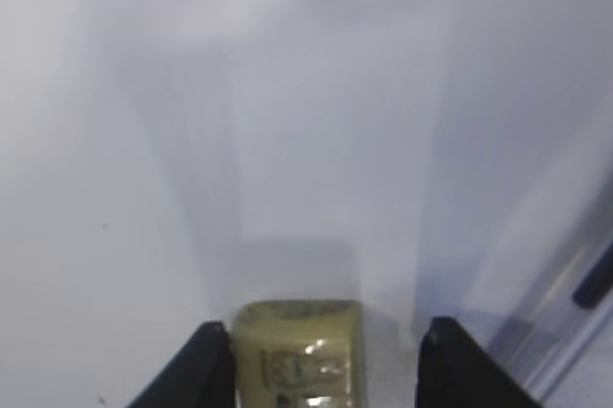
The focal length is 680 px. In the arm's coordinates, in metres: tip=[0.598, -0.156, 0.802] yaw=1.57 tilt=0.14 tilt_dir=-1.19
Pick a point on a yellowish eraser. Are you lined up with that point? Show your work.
Yellowish eraser: pixel (298, 393)
Spot straight below the gripper: (320, 340)
Offset right in the image ≈ -0.003 m
Offset up in the image ≈ -0.007 m
Image right, in the arm's axes = (cos(yaw), sin(yaw)) = (cos(1.57), sin(1.57)) = (0.001, 1.000)
Image up, in the arm's axes = (-sin(yaw), cos(yaw)) = (-1.000, 0.001)
Move = offset right × image right + offset up × image up = -0.003 × (0.001, 1.000) + (-0.007) × (-1.000, 0.001) = (0.007, -0.003) m
Goal = tip + move = (0.598, -0.156) + (0.007, -0.003) = (0.605, -0.159) m
Distance to move = √(0.007² + (-0.003)²) = 0.008 m
Lined up (within 0.02 m)? 0.008 < 0.02, so yes
